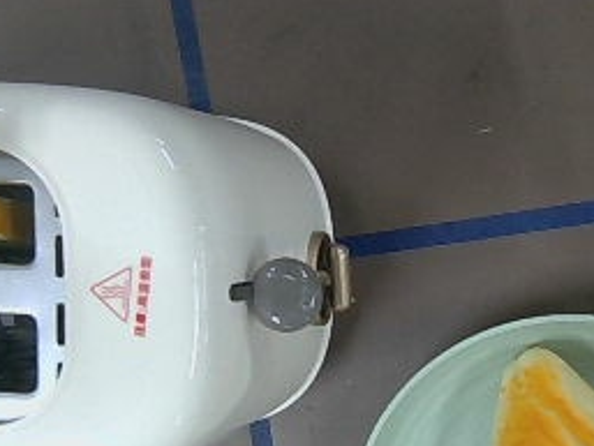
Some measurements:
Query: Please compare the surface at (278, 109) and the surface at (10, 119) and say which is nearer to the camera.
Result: The surface at (10, 119)
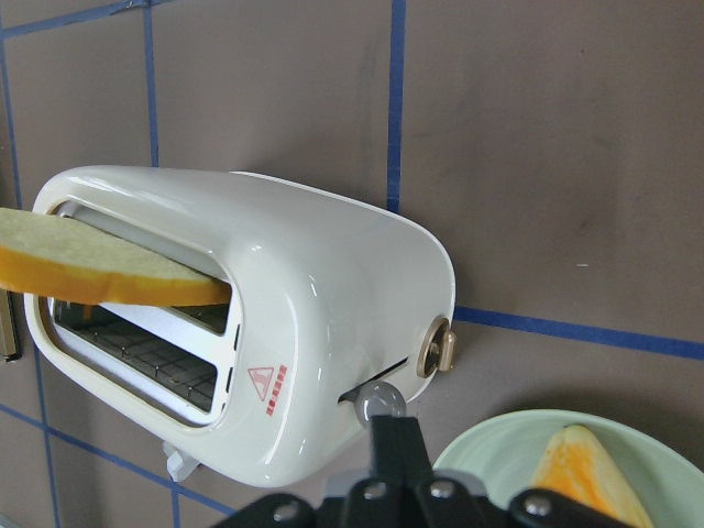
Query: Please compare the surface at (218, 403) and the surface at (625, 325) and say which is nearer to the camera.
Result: The surface at (218, 403)
